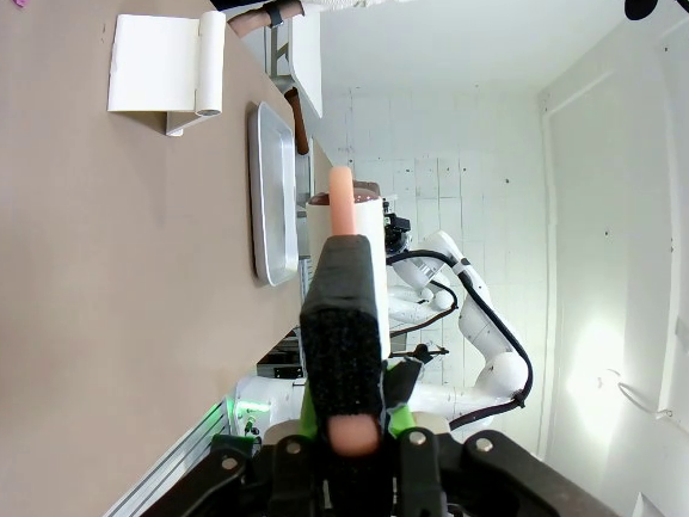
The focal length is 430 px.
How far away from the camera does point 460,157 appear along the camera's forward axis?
4.149 meters

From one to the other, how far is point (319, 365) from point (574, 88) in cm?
393.9

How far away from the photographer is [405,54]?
337.8 centimetres

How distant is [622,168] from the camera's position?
2482 millimetres

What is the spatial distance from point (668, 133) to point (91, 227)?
2.662 m

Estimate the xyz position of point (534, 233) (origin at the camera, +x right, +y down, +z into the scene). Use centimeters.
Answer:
(189.9, -27.0, 403.9)

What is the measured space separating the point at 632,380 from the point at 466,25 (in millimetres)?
2725

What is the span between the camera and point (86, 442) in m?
0.288

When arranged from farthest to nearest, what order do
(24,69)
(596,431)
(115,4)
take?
(596,431) > (115,4) > (24,69)

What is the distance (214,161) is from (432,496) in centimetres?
60.1

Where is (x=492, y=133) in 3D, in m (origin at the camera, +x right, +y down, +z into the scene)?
(1.489, -1.292, 4.091)

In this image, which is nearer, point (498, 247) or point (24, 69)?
point (24, 69)

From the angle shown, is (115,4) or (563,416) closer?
(115,4)

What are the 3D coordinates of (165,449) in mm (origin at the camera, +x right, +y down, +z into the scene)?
(-201, 208, 417)

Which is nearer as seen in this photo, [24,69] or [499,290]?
[24,69]

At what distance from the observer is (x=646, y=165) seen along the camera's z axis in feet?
7.108

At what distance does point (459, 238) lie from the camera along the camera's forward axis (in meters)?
4.162

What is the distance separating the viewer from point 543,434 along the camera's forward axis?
3989 millimetres

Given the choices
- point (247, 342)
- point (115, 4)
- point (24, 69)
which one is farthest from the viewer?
point (247, 342)

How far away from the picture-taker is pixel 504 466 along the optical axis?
9.0 centimetres

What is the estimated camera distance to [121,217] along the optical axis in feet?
1.222

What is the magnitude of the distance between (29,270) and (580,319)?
3765 mm

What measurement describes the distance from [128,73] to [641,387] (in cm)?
290.7
